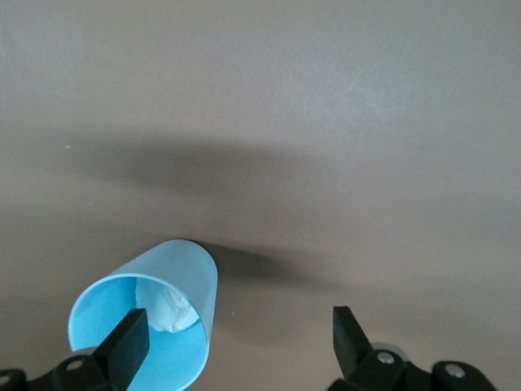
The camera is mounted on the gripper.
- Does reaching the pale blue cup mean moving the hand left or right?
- My answer: left.
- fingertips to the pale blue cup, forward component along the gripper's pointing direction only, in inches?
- Around 1.3 in to go.
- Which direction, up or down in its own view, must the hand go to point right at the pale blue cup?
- Move up in the image.
